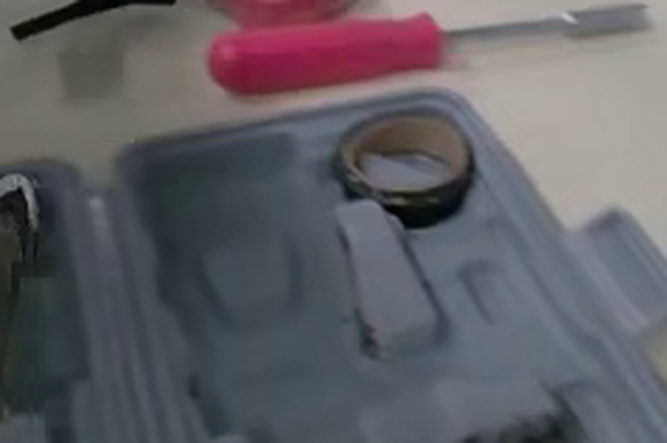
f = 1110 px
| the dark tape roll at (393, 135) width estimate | 4 centimeters |
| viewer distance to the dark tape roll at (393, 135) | 36 centimeters |
